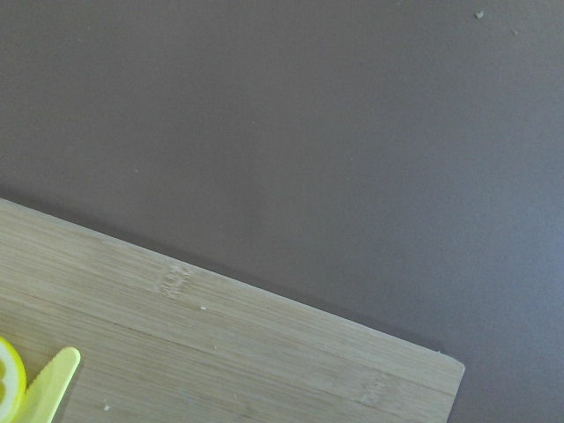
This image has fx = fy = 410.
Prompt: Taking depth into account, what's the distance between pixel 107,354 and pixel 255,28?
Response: ~21.0cm

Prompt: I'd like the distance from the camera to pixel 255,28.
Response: ~25.0cm

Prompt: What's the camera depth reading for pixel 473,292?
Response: ~27.6cm

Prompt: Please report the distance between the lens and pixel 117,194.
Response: ~23.7cm

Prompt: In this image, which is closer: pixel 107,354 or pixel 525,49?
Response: pixel 107,354

